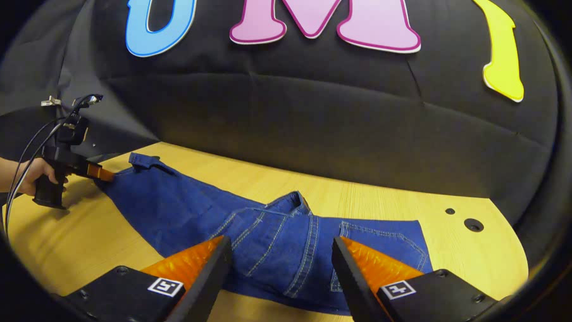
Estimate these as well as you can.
The estimated depth of the spot at column 162, row 40 from the camera is 385 mm.
Between the spot at column 147, row 130 and the spot at column 271, row 165, the one that comes first in depth is the spot at column 271, row 165.
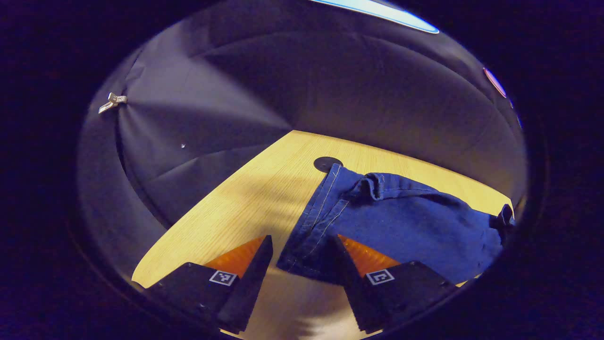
The estimated depth of the spot at column 336, row 253 from the camera is 116 mm.
Between the spot at column 301, row 87 and the spot at column 299, row 240, the one that comes first in depth is the spot at column 299, row 240.
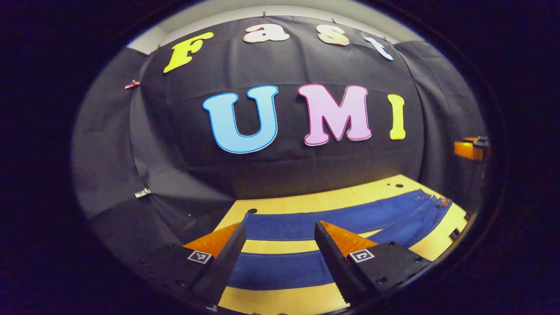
The estimated depth of the spot at column 313, row 232 from the camera is 469 mm.
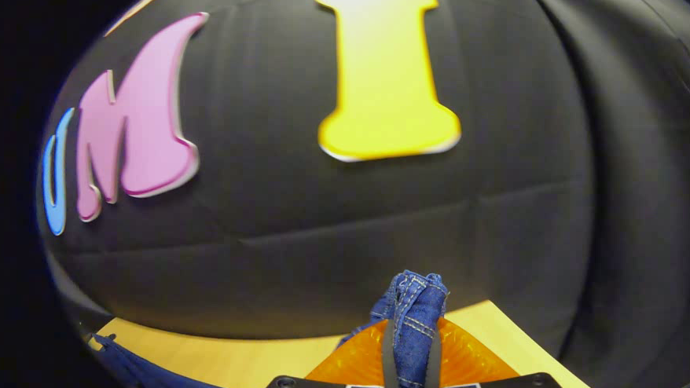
The estimated depth of the spot at column 314, row 298 from the camera is 377 mm.
